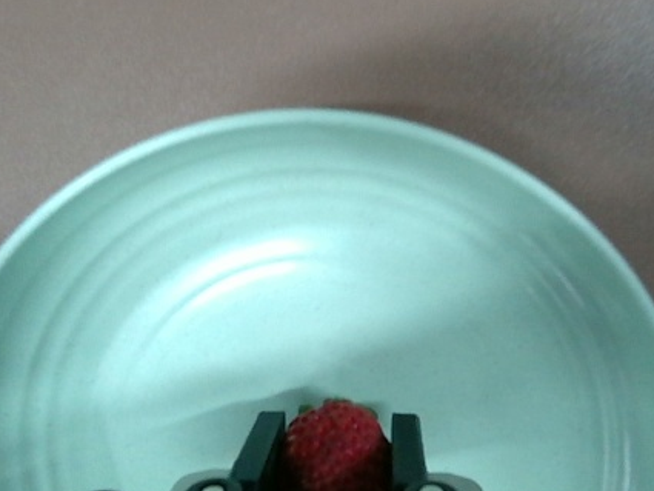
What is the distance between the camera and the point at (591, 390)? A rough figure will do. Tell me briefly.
From the viewpoint of this photo, the point at (591, 390) is 16 centimeters away.
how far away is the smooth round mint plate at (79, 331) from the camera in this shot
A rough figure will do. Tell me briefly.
The camera sees the smooth round mint plate at (79, 331) at a depth of 17 centimeters.
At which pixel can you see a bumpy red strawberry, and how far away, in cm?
(334, 467), 14 centimeters
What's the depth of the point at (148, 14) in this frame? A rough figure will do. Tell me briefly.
Seen from the camera, the point at (148, 14) lies at a depth of 16 centimeters.
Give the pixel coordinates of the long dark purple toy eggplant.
The camera can't see the long dark purple toy eggplant from here.
